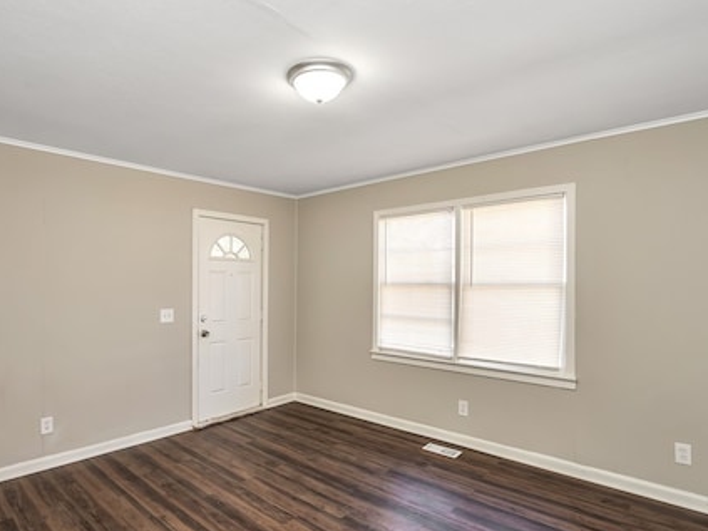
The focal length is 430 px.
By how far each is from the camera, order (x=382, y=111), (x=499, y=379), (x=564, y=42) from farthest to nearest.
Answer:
(x=499, y=379), (x=382, y=111), (x=564, y=42)

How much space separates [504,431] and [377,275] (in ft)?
5.96

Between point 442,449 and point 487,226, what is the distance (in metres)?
1.93

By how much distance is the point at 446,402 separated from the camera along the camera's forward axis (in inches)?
154

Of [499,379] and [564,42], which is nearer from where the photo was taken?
[564,42]

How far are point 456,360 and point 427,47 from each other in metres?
2.64

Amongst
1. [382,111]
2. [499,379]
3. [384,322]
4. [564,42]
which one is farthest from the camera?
[384,322]

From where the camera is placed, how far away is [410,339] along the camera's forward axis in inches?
166

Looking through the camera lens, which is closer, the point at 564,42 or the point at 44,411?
the point at 564,42

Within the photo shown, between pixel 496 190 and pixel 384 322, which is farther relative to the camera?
pixel 384 322

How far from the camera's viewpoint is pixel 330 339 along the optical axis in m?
4.82

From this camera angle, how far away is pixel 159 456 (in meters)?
3.37

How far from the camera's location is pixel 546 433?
339 centimetres

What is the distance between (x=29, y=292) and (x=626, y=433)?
14.5 feet

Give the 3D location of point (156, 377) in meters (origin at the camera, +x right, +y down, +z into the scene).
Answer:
(-1.86, 1.06, 3.81)

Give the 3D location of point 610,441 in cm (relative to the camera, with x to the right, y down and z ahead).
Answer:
(177, 124, 315)

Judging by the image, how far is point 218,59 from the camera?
6.73ft

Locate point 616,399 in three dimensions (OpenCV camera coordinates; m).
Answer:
(1.80, 0.95, 3.15)

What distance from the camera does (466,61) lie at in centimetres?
217

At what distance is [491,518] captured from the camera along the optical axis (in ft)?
8.68

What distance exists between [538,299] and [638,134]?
129 cm

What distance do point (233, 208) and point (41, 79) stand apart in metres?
2.45

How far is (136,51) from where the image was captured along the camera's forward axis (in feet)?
6.36
